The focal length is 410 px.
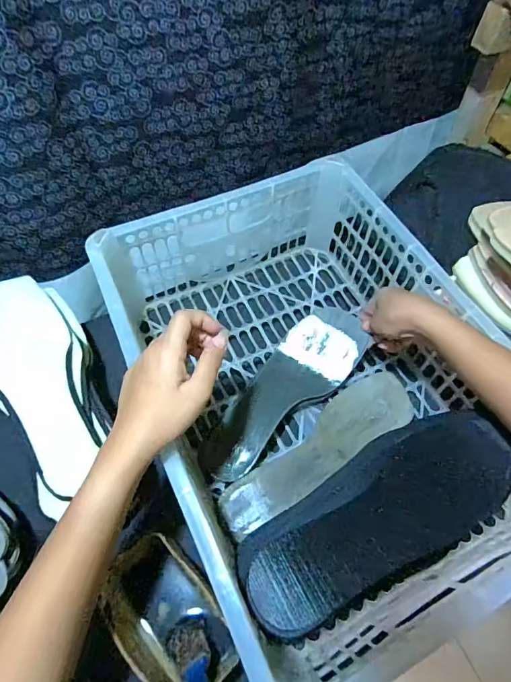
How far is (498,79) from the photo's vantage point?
2.309 ft

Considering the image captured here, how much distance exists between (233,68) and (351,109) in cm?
25.7

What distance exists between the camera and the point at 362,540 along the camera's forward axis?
30.9cm

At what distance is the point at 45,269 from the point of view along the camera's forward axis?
612mm

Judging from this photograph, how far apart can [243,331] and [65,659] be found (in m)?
0.363

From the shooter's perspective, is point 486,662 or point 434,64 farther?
point 486,662

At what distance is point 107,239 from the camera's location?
1.396 feet

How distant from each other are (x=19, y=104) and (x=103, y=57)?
0.112m

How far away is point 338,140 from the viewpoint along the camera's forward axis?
760 mm

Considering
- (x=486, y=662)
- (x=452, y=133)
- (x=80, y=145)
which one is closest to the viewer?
(x=80, y=145)

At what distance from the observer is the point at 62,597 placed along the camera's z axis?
25.9 cm

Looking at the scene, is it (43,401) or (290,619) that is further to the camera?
(43,401)

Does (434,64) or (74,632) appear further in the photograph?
(434,64)

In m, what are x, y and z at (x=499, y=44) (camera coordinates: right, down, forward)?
(0.358, -0.435, 0.608)

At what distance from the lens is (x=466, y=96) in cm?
75.8

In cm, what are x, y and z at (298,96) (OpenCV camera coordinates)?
(6.7, -38.1, 64.5)

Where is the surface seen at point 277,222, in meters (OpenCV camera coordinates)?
(0.028, -0.151, 0.531)

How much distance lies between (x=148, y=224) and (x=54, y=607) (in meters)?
0.346

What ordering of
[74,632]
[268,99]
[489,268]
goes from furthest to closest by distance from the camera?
[268,99]
[489,268]
[74,632]

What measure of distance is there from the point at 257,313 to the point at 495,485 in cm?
32.5

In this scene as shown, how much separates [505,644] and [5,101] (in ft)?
5.000

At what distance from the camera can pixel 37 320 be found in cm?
50.8

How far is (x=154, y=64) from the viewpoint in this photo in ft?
1.681
